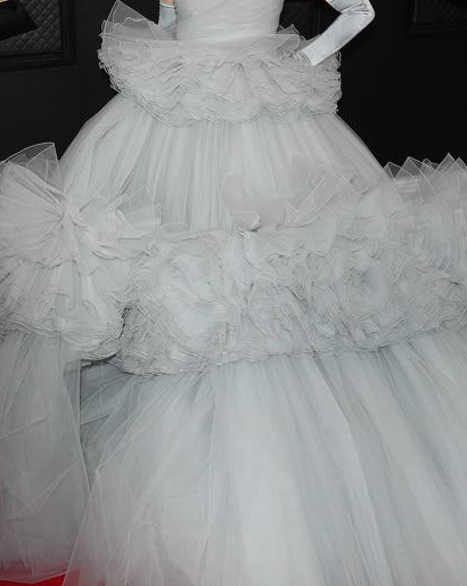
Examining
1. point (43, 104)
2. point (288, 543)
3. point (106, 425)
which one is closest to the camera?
point (288, 543)

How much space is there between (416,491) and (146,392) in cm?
72

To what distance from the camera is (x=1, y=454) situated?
2.77m

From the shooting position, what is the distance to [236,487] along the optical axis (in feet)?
8.46

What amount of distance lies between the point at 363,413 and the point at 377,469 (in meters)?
0.15

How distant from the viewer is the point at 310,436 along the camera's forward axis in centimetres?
268

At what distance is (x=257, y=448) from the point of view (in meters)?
2.63

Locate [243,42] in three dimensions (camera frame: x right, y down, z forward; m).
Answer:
(0.03, -0.69, 3.05)

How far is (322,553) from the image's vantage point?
2.56 m

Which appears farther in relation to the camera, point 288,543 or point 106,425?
point 106,425

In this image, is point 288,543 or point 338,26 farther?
point 338,26

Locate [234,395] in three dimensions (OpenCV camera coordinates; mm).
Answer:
(1, 246, 2724)

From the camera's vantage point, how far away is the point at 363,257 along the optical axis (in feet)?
8.95

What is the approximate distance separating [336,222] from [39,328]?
0.77m

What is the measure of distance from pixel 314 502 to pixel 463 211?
85cm

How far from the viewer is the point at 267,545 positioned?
8.28 ft

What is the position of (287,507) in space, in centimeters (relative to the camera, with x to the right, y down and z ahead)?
(12, 49, 257)

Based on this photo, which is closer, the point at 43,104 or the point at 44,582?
the point at 44,582

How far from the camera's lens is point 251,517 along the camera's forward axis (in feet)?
8.37

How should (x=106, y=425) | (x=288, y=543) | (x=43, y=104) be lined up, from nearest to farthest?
1. (x=288, y=543)
2. (x=106, y=425)
3. (x=43, y=104)

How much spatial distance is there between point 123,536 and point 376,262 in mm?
885

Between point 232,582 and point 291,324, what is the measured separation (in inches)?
24.3

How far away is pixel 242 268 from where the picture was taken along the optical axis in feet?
8.76
